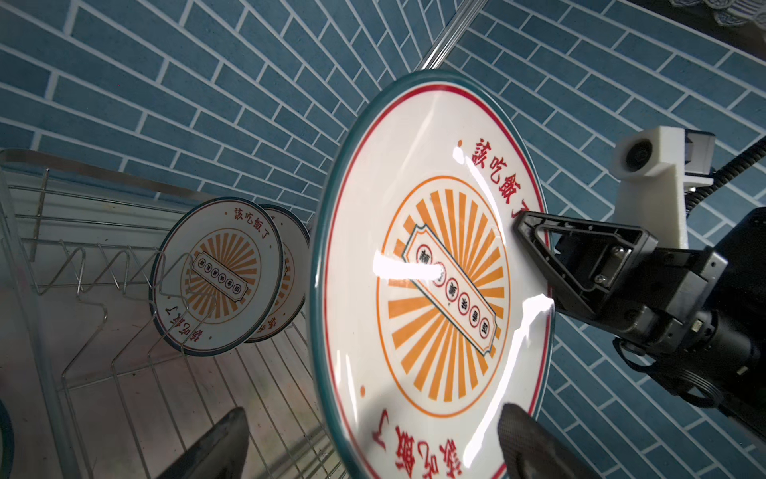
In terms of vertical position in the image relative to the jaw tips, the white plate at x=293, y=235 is further up.
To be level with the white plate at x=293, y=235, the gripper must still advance 11.4 inches.
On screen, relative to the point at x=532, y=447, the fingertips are higher.
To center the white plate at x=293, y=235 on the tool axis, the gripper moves 4.2 inches to the left and 2.0 inches down.
